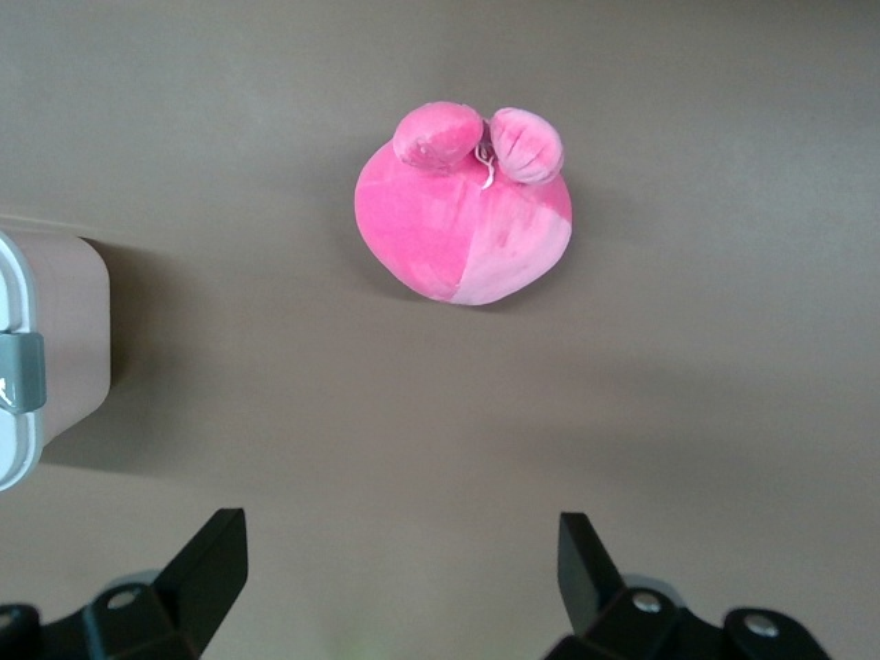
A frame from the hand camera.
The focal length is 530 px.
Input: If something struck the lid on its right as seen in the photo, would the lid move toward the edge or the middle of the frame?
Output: The edge
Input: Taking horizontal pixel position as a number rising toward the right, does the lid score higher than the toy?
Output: No
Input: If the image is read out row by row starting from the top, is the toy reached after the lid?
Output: No
